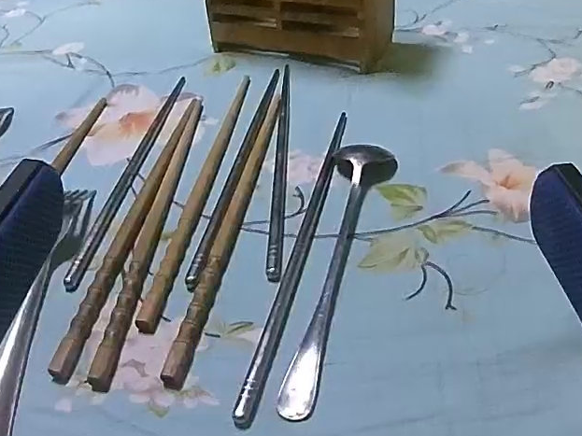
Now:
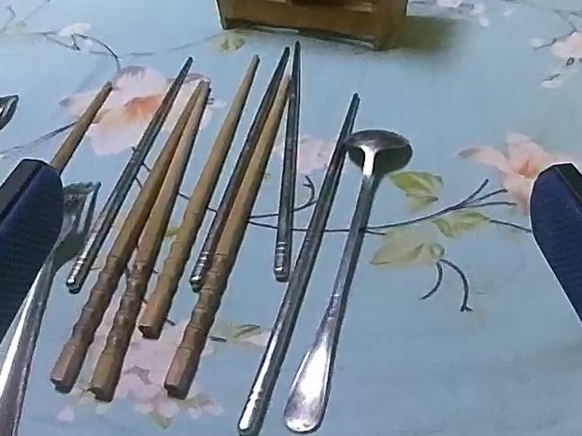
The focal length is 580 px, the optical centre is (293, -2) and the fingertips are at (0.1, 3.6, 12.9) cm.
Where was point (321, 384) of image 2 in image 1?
[313, 376]
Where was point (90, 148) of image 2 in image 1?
[85, 159]
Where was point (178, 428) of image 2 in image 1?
[174, 417]
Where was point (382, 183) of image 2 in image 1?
[369, 193]
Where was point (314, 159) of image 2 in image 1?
[303, 172]
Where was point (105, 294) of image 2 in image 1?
[102, 292]
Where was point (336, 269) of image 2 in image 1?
[326, 271]
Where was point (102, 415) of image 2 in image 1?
[98, 406]
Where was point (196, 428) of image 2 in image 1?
[192, 417]
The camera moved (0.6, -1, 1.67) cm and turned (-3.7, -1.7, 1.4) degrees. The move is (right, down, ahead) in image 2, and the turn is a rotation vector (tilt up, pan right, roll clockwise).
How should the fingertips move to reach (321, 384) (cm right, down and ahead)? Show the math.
Match in image 1: (313, 376)
Lens distortion: too large to triangulate
Depth by eye ~ 17.5 cm
Right of the camera ~ 1.0 cm
Down from the camera ~ 13.9 cm
Offset = (right, down, depth) - fingertips = (1.0, 13.9, 17.5) - (0.1, 3.6, 12.9) = (0.9, 10.3, 4.6) cm
Is that point where the fingertips would close? no
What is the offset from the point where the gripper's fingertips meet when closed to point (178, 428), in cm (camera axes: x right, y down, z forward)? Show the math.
Match in image 1: (174, 417)
Lens distortion: too large to triangulate
Depth by eye ~ 16.0 cm
Right of the camera ~ -4.0 cm
Down from the camera ~ 15.2 cm
Offset = (right, down, depth) - fingertips = (-4.0, 15.2, 16.0) - (0.1, 3.6, 12.9) = (-4.1, 11.6, 3.1) cm
Is that point where the fingertips would close? no
